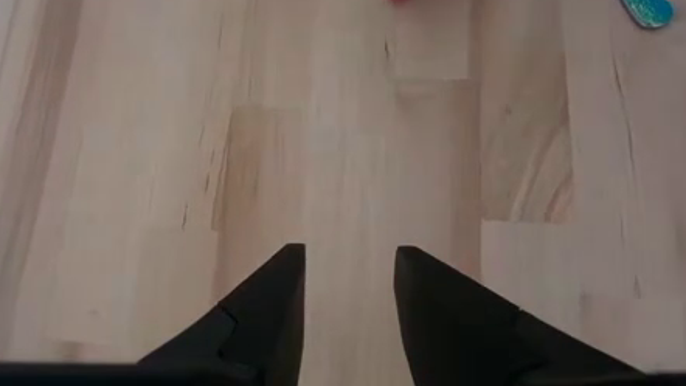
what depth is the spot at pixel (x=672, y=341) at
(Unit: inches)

9.6

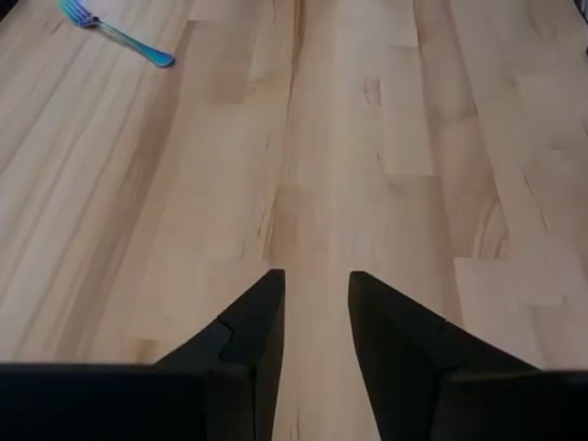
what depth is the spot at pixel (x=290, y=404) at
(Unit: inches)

9.7

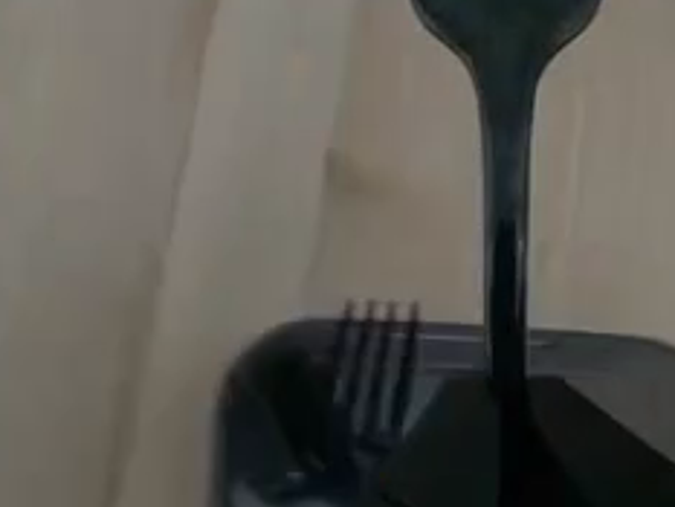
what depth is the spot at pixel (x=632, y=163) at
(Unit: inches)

13.8

